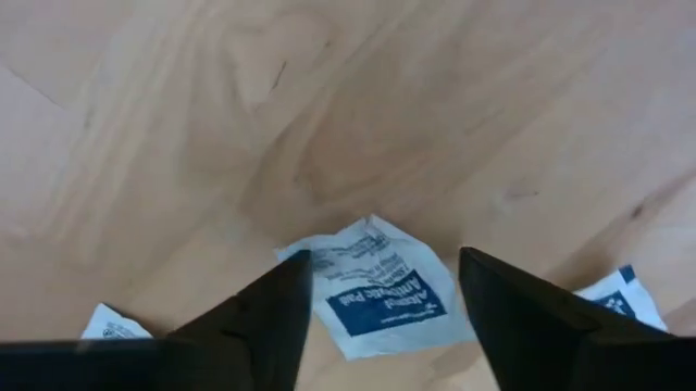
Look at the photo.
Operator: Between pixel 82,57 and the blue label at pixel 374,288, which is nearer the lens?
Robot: pixel 82,57
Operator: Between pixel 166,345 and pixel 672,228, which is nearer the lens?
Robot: pixel 166,345
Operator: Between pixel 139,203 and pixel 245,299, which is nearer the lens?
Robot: pixel 245,299
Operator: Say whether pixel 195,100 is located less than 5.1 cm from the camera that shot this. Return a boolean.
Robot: false
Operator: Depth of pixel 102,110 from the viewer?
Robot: roughly 9.1 cm
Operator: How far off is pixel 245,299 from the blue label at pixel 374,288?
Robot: roughly 4.8 cm
